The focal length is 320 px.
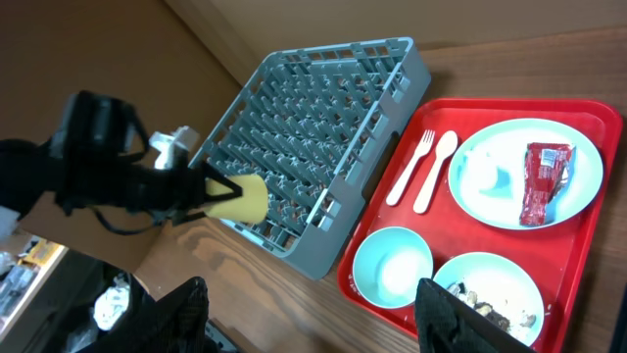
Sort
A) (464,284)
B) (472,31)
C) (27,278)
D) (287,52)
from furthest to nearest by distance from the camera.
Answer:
(27,278) → (287,52) → (472,31) → (464,284)

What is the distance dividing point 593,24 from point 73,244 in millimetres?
1190

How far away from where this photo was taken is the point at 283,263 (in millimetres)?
622

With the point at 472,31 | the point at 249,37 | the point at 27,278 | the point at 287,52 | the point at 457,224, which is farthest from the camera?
the point at 27,278

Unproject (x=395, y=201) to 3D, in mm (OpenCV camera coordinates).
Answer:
(147, 45, 549)

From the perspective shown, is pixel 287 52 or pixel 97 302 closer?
pixel 287 52

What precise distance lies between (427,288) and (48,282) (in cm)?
192.5

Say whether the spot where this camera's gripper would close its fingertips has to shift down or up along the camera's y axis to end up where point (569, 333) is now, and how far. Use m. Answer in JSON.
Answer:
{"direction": "down", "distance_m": 0.139}

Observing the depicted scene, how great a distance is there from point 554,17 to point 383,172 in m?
0.39

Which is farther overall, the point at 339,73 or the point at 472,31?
the point at 339,73

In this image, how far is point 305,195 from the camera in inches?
25.35

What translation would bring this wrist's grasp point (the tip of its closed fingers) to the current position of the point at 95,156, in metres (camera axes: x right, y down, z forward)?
(-0.239, -0.056, 0.256)

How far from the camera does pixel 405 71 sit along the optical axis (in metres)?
0.60

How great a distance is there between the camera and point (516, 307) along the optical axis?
1.231 ft

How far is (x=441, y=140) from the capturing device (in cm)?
55.7

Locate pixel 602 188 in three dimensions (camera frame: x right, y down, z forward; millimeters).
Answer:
(360, 16, 388)

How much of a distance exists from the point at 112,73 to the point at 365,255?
0.80m

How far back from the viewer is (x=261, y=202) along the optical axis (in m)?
0.48

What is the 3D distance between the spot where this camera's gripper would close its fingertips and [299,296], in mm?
503

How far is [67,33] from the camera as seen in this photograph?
0.76 m

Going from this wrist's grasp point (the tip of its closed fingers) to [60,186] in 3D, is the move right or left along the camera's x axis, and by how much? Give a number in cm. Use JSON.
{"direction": "left", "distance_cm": 25.1}

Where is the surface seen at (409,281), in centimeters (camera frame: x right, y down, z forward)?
(14.5, 15.6, 46.6)

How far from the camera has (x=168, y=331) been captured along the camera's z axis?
0.231ft

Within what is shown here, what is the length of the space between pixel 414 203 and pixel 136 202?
0.41m

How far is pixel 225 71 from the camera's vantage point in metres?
1.04

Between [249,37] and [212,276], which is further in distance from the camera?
[249,37]

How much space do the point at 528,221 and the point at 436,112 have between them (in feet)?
0.87
